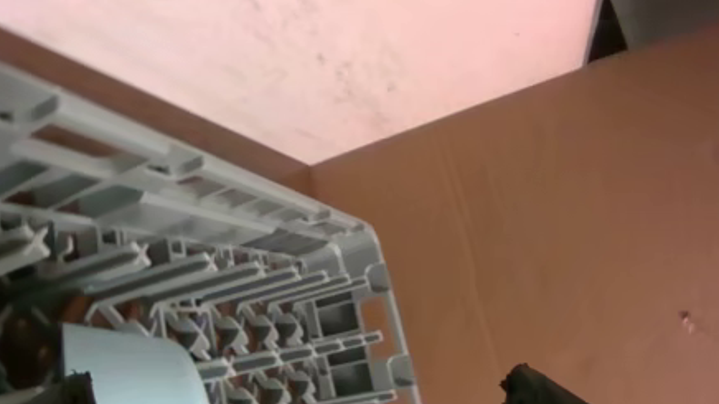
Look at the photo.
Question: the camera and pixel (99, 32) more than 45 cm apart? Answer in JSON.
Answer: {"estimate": false}

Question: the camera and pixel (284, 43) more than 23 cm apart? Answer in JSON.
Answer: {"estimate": true}

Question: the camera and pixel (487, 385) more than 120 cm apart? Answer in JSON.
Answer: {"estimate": false}

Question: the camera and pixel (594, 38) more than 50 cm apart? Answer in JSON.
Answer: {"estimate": true}

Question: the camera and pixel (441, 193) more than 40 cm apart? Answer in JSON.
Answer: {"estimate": true}

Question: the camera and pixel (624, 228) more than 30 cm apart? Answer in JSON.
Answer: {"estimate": true}

